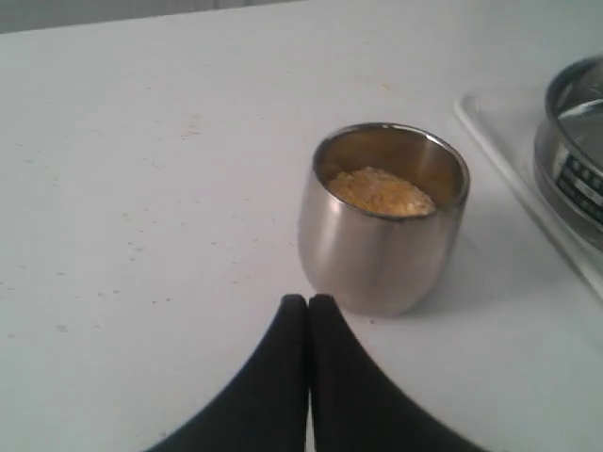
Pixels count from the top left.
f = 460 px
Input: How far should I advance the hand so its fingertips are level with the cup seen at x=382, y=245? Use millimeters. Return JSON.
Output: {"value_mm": 69}
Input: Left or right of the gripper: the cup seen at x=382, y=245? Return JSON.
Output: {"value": "right"}
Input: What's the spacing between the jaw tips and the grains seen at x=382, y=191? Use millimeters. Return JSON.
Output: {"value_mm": 119}
